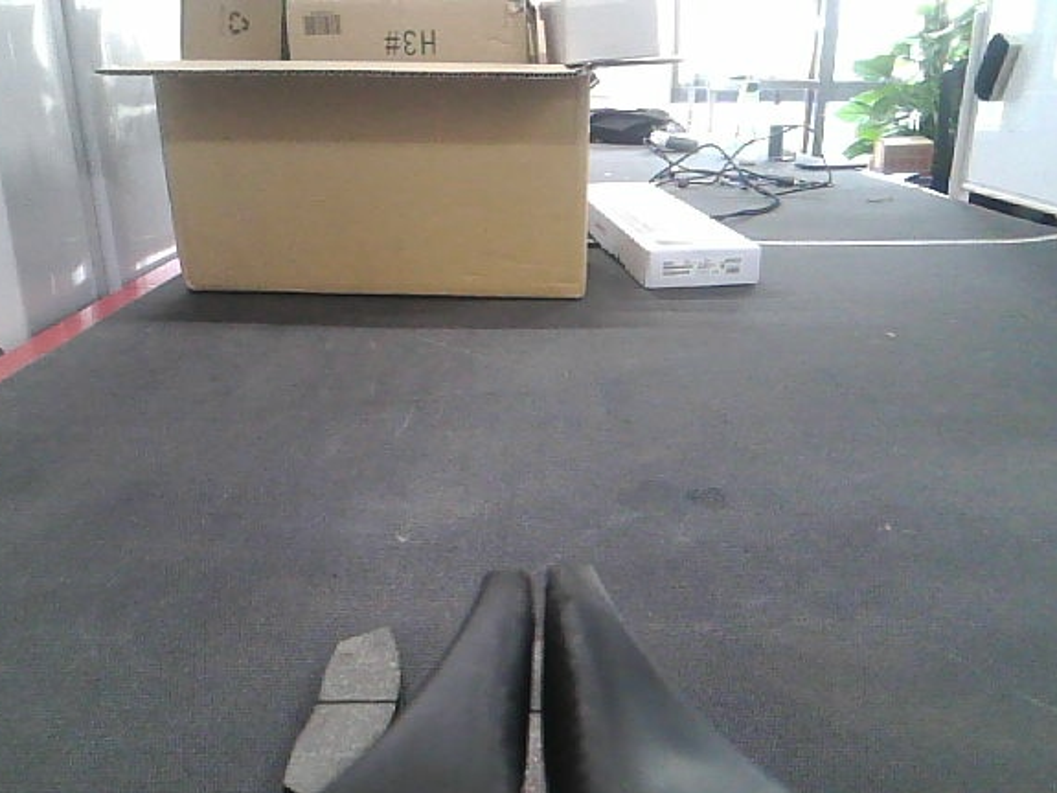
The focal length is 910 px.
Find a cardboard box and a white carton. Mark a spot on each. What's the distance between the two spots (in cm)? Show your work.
Cardboard box: at (333, 175), depth: about 96.8 cm
White carton: at (664, 240), depth: about 110.0 cm
Offset in the image plane: about 37.2 cm
Depth offset = 110.0 - 96.8 = 13.2 cm
Total distance = sqrt(offset in the image plane^2 + depth offset^2) = sqrt(37.2^2 + 13.2^2) = 39.5 cm
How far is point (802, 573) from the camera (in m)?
0.47
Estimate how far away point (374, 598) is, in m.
0.45
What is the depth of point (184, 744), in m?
0.36
